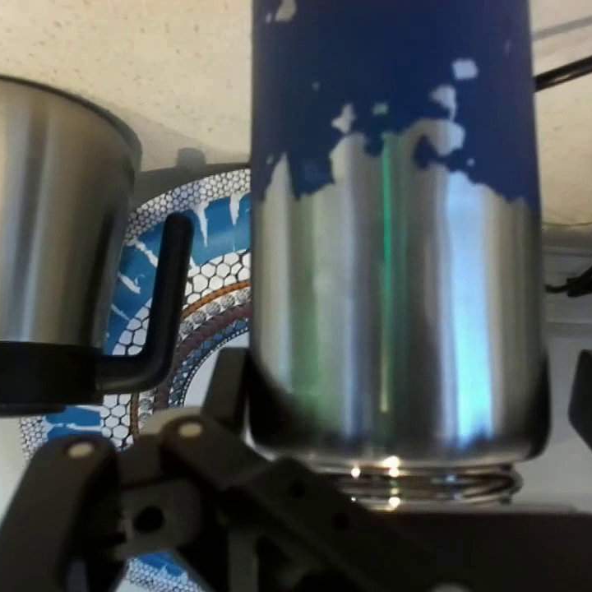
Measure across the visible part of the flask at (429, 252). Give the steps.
Physical size ≈ 6.9 cm
Endpoints: (252, 252), (541, 252)
Size in pixels = 541 - 252 = 289 px
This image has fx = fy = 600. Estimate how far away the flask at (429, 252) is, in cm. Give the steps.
Distance from the camera = focal length * physical size / size in pixels = 600 * 6.9 / 289 = 14.3 cm
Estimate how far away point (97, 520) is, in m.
0.102
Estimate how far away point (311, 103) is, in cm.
13.8
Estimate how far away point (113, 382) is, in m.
0.359
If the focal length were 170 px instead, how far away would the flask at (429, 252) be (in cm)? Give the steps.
Distance from the camera = focal length * physical size / size in pixels = 170 * 6.9 / 289 = 4.1 cm
